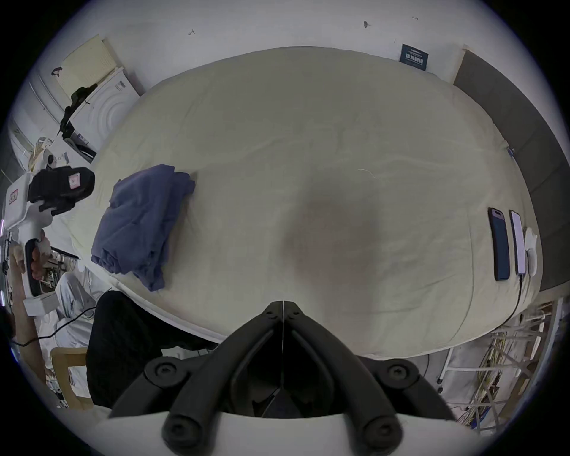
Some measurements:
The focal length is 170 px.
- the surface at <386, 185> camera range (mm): 211
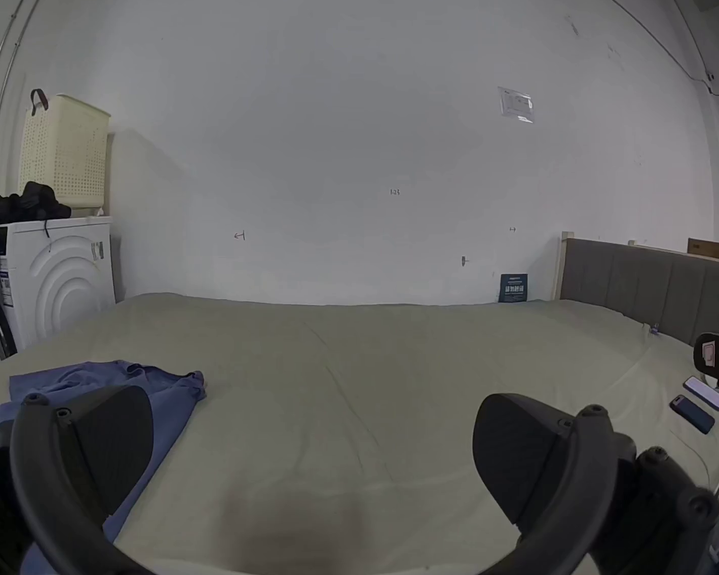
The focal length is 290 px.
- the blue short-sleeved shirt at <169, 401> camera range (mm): 384
